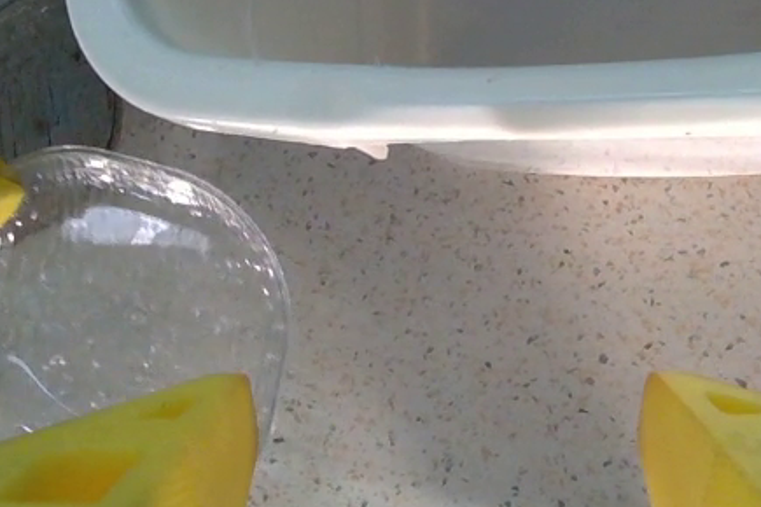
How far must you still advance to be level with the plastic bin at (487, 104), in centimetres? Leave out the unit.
3.7
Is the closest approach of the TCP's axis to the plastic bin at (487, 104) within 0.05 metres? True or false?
True.
